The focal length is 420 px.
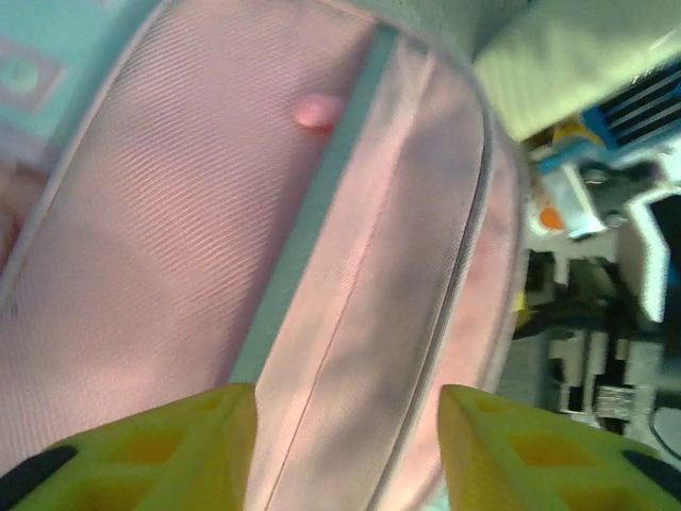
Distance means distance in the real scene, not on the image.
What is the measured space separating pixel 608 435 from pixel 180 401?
7.6cm

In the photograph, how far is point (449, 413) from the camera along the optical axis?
8.4cm

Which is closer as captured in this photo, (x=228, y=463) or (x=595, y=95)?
(x=228, y=463)

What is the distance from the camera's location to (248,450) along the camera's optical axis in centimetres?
8.8

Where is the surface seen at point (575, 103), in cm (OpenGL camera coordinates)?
(24.7, 15.9, -43.2)

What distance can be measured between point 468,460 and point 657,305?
6.34 inches

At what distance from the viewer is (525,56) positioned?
0.439 metres

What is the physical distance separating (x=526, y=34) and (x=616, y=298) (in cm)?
35.5

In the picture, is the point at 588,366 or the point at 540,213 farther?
the point at 540,213

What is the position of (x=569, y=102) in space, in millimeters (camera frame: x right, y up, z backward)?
(241, 160, -432)

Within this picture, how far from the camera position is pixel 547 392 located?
0.177m

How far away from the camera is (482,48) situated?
508 millimetres

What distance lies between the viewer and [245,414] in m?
0.085

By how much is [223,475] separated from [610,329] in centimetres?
17.1

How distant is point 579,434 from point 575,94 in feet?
1.480

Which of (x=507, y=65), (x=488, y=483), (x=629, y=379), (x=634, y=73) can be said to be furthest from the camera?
(x=507, y=65)

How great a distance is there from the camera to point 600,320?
17.8cm

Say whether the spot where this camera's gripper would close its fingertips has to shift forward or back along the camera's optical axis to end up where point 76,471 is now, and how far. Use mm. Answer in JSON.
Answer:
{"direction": "back", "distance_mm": 35}

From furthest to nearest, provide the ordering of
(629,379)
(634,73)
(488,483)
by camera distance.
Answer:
(634,73) > (629,379) > (488,483)

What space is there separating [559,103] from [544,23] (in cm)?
8.0

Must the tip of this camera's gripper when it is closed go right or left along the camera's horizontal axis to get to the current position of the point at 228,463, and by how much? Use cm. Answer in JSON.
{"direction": "left", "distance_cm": 2.1}

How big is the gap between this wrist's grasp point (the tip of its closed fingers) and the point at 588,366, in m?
0.133

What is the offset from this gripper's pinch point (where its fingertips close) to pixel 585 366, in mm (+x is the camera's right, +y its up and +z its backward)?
(103, -13, -82)

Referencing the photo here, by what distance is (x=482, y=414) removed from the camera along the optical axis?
0.244 ft

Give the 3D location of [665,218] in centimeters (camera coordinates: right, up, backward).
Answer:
(45.7, 5.1, -57.5)

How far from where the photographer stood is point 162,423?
72mm

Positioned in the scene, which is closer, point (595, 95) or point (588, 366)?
point (588, 366)
